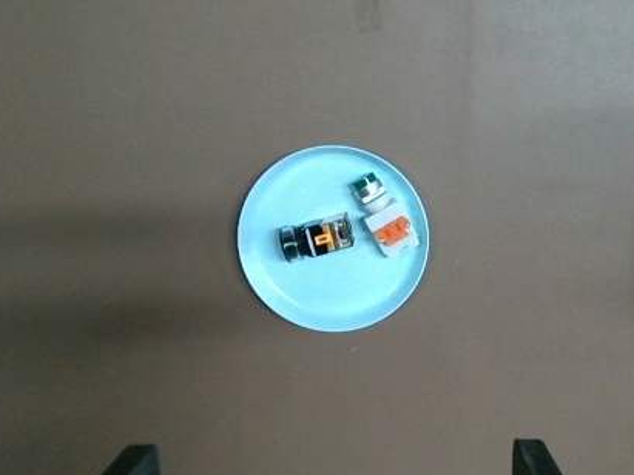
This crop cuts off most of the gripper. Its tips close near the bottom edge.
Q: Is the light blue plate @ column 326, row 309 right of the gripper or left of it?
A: left
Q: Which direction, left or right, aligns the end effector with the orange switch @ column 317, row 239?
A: left
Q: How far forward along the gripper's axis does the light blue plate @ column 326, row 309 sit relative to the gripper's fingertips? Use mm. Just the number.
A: 436
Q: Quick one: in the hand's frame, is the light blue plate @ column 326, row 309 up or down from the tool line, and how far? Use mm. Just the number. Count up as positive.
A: -57
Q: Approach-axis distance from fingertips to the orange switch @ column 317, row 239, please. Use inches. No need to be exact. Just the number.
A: 16
